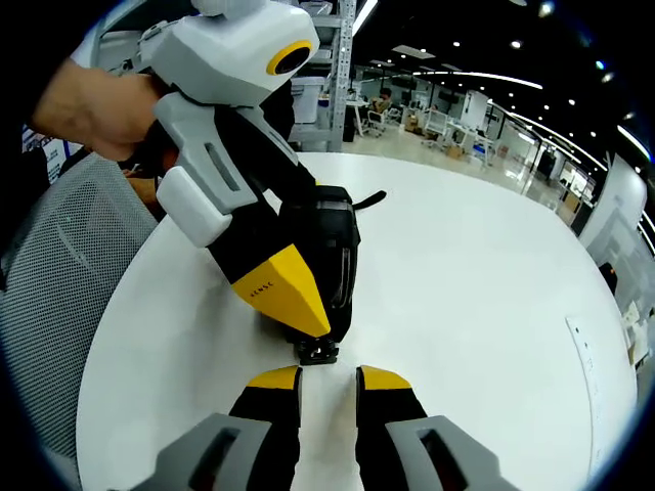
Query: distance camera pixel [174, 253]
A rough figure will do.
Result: Maybe 8 inches.
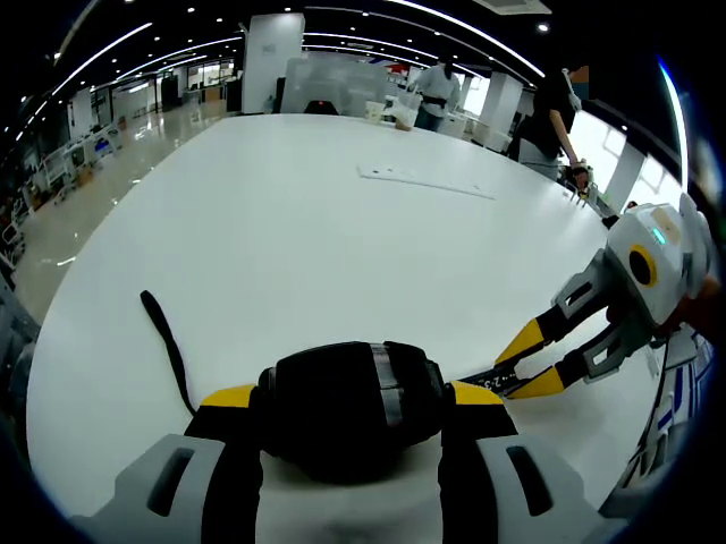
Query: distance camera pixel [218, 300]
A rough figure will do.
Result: Maybe 7 inches.
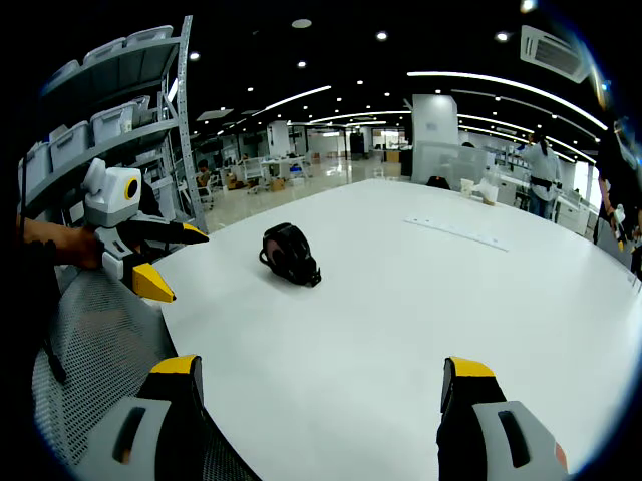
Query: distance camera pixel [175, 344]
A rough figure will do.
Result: Maybe 9 inches.
